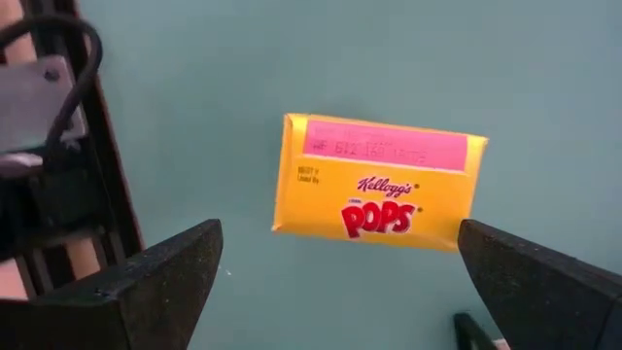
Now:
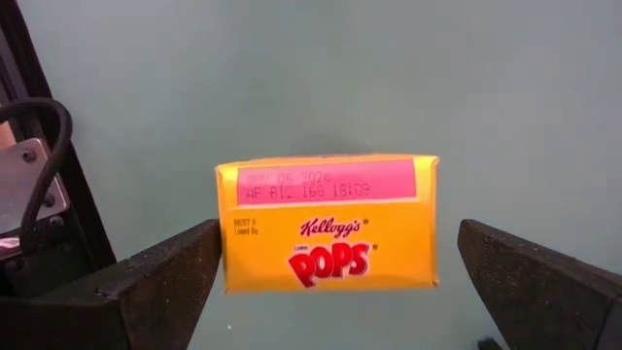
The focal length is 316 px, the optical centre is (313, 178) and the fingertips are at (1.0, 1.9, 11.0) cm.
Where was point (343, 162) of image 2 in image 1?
[405, 130]
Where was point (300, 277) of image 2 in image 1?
[348, 227]
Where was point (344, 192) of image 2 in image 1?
[402, 156]
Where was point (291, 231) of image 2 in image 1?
[348, 185]
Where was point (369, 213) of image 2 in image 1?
[421, 179]
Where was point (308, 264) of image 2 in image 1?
[358, 217]
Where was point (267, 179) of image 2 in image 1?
[335, 134]
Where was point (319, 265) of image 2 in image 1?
[367, 219]
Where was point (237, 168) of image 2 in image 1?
[307, 120]
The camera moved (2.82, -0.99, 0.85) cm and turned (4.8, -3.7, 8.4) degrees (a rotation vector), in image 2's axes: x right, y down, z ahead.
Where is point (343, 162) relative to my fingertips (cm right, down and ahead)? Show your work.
In image 1: (405, 130)
Lens distortion: small
With the camera's turn undone = (405, 130) rotated by (-4.8, 3.7, -8.4) degrees = (420, 142)
Shift in x = 420 - 343 = 77 px
Pixels from centre = 420 - 313 = 107 px
Depth = (focal length · move right - pixels from centre · move ahead) / shift = (316 · 2.82 - 107 · 0.85) / 77 = (891.12 - 90.95) / 77 = 800.17 / 77 = 10.4 cm
Right of the camera = (x - centre x) · depth / focal length = (343 - 313) · 10.4 / 316 = 1.0 cm
Down from the camera = (y - centre y) · depth / focal length = (162 - 178) · 10.4 / 316 = -0.5 cm
From the fingertips = (right, down, depth) - fingertips = (1.0, -0.5, 10.4) - (1.0, 1.9, 11.0) = (0.0, -2.4, -0.6) cm
Is that point where the fingertips would close? no
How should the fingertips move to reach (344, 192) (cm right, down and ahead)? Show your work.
In image 1: (402, 156)
Lens distortion: small
With the camera's turn undone = (402, 156) rotated by (-4.8, 3.7, -8.4) degrees = (422, 168)
Shift in x = 422 - 344 = 78 px
Pixels from centre = 422 - 313 = 109 px
Depth = (focal length · move right - pixels from centre · move ahead) / shift = (316 · 2.82 - 109 · 0.85) / 78 = (891.12 - 92.65) / 78 = 798.47 / 78 = 10.2 cm
Right of the camera = (x - centre x) · depth / focal length = (344 - 313) · 10.2 / 316 = 1.0 cm
Down from the camera = (y - centre y) · depth / focal length = (192 - 178) · 10.2 / 316 = 0.5 cm
From the fingertips = (right, down, depth) - fingertips = (1.0, 0.5, 10.2) - (1.0, 1.9, 11.0) = (0.0, -1.4, -0.8) cm
Is that point where the fingertips would close? maybe
